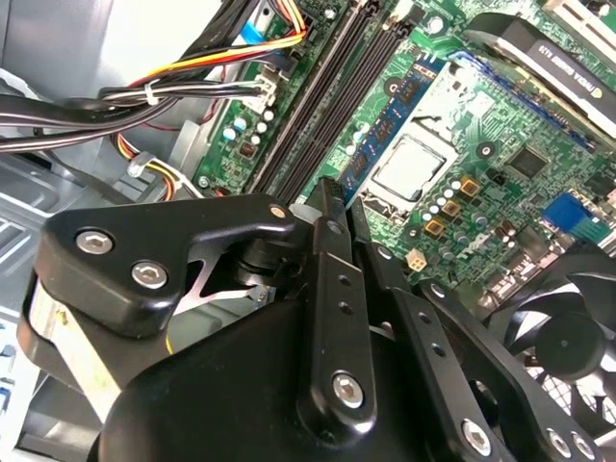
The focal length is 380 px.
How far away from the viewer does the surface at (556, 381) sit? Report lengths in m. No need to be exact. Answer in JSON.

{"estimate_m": 0.21}

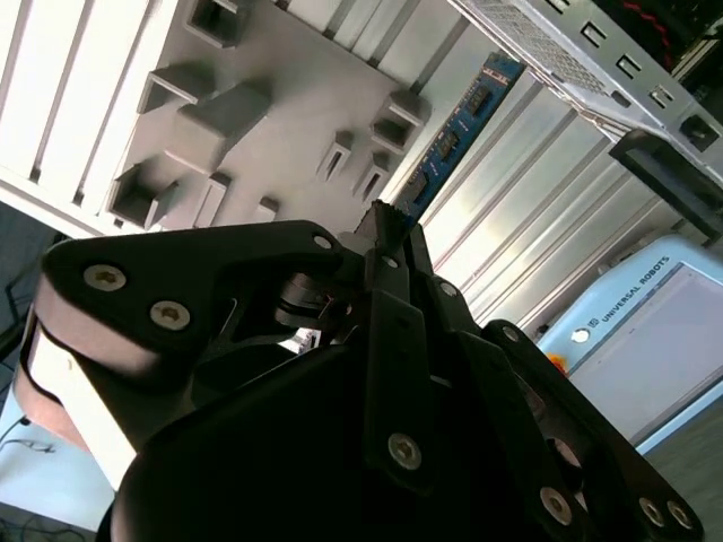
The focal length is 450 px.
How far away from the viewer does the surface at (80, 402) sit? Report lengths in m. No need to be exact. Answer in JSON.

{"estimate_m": 0.07}

